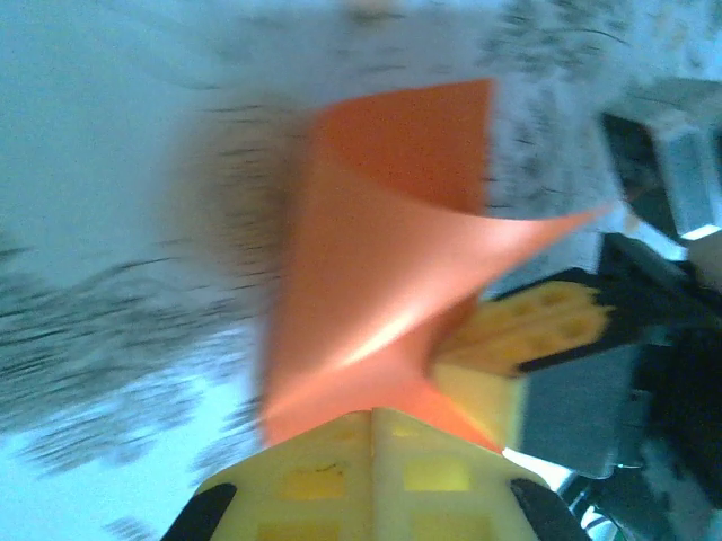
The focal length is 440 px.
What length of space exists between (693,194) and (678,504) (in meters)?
0.10

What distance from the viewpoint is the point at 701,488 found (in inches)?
5.11

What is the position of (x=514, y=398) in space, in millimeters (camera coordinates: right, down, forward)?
(48, 41, 140)

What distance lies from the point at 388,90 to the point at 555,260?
144 millimetres

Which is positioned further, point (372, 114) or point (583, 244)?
point (583, 244)

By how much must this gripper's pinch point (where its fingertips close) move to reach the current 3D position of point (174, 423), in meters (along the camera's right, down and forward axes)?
(-0.047, 0.002, 0.011)

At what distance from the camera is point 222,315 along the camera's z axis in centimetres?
10.3

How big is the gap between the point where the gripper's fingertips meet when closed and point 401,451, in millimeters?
22

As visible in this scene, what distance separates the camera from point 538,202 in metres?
0.19

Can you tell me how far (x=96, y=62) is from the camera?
0.234 ft

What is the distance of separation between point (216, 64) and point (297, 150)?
0.03m

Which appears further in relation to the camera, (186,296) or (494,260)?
(494,260)

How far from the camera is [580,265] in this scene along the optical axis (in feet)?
0.79

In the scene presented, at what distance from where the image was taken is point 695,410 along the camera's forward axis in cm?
13.5

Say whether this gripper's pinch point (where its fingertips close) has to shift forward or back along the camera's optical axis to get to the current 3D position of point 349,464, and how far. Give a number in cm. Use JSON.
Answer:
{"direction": "back", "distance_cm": 2.4}

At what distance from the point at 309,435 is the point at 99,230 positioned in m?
0.05

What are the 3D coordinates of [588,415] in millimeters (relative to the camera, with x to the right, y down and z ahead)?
(72, 47, 141)

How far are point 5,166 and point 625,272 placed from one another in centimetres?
18.8

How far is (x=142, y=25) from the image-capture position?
74 mm

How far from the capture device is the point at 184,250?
0.09m

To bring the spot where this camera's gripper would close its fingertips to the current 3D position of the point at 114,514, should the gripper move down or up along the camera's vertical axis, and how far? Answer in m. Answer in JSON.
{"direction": "down", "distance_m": 0.023}

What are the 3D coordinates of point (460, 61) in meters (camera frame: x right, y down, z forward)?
(0.028, -0.061, 0.127)

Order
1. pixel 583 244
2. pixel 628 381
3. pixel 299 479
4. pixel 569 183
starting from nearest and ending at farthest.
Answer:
pixel 299 479 < pixel 628 381 < pixel 569 183 < pixel 583 244

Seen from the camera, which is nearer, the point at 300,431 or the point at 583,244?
the point at 300,431

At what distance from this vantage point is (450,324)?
170mm

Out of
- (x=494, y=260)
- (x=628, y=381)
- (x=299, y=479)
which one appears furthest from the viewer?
(x=494, y=260)

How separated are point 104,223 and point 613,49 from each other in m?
0.20
